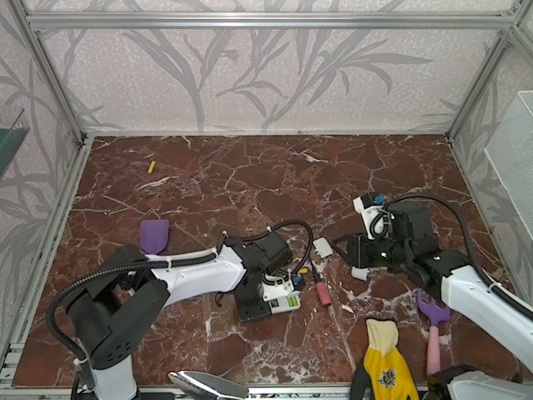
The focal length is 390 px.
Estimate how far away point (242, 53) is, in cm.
107.6
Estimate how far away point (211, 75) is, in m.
1.13
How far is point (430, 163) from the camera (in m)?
1.18
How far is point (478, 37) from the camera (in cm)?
103.7
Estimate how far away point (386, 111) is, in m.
1.24
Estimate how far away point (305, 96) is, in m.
1.19
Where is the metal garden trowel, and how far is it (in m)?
(232, 399), 0.785 m
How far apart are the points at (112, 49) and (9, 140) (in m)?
0.43
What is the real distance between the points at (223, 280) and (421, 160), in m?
0.83
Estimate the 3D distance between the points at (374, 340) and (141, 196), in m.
0.69
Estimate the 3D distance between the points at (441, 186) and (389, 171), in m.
0.15
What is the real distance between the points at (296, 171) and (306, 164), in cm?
4.2
